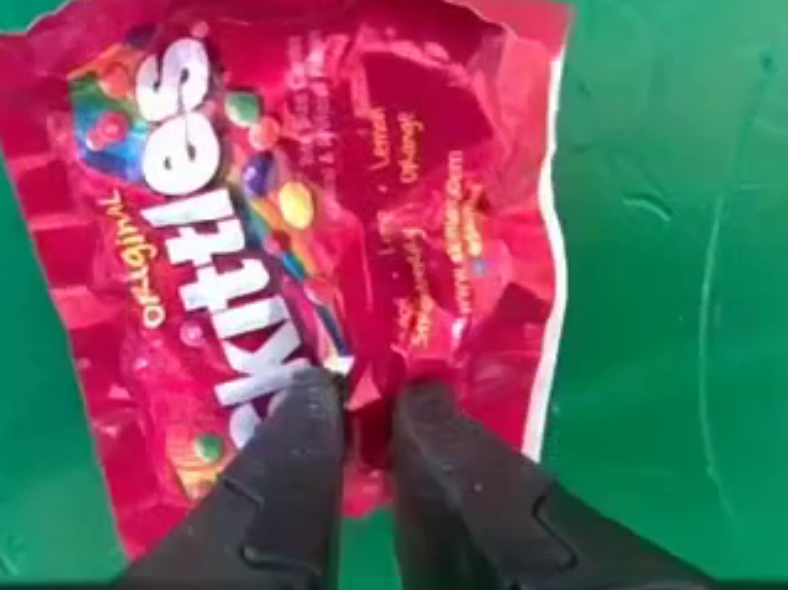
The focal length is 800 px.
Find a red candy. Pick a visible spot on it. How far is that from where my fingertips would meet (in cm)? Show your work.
Where the fingertips would meet: pixel (365, 416), depth ~ 11.0 cm
Red candy: pixel (275, 124), depth ~ 9.2 cm
Ahead = object depth - fingertip depth = 9.2 - 11.0 = -1.8 cm
Right of the fingertips ~ -1.2 cm
Down from the fingertips ~ -3.7 cm
Distance = sqrt(ahead**2 + right**2 + down**2) = sqrt((-1.8)**2 + (-1.2)**2 + (-3.7)**2) = 4.3 cm
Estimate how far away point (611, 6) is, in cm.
8.7
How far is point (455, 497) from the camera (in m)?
0.07
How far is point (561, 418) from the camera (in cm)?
9.5
